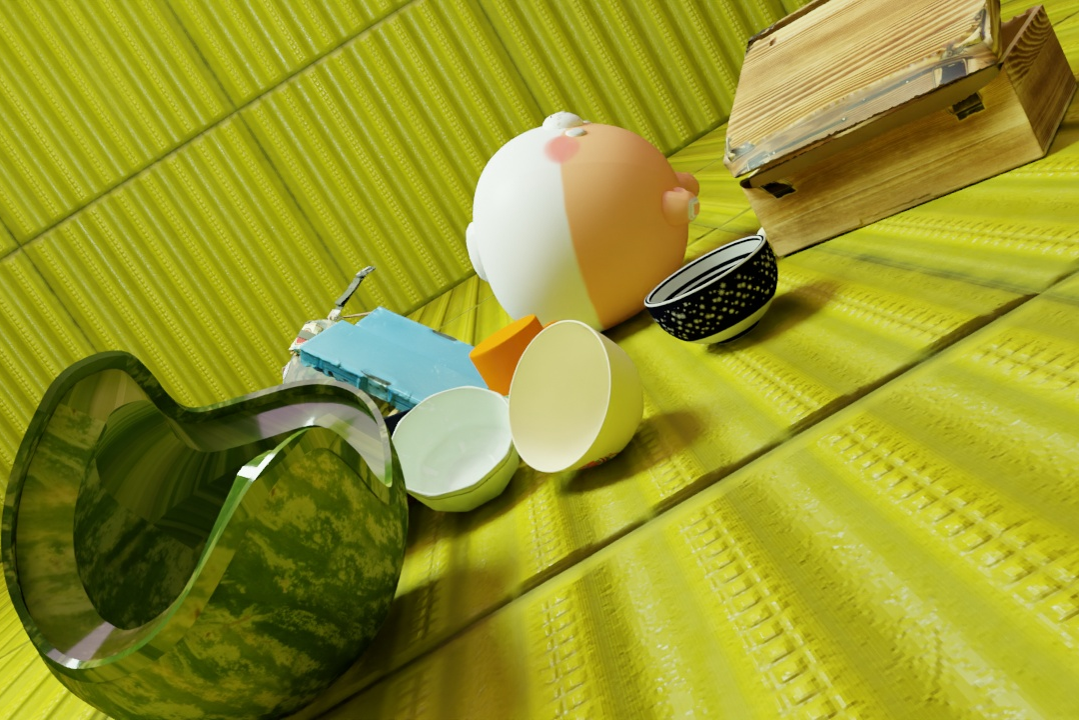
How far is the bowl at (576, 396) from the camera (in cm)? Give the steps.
Edges: (571, 319), (571, 471)
Physical span ≈ 12.0 cm
Span in pixels = 471 - 319 = 152 px
Focal length ≈ 920 px
Distance = focal length · physical span / span in pixels = 920 · 12.0 / 152 = 72.6 cm
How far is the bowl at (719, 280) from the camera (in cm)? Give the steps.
Edges: (655, 320), (776, 256)
Physical span ≈ 12.3 cm
Span in pixels = √((776 - 655)² + (320 - 256)²) = 137 px
Distance = focal length · physical span / span in pixels = 920 · 12.3 / 137 = 82.6 cm
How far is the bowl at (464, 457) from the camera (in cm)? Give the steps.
Edges: (395, 450), (516, 450)
Physical span ≈ 10.6 cm
Span in pixels = 516 - 395 = 121 px
Distance = focal length · physical span / span in pixels = 920 · 10.6 / 121 = 80.6 cm
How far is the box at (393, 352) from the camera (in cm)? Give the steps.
Edges: (334, 324), (483, 387)
Physical span ≈ 20.3 cm
Span in pixels = √((483 - 334)² + (387 - 324)²) = 162 px
Distance = focal length · physical span / span in pixels = 920 · 20.3 / 162 = 115.3 cm
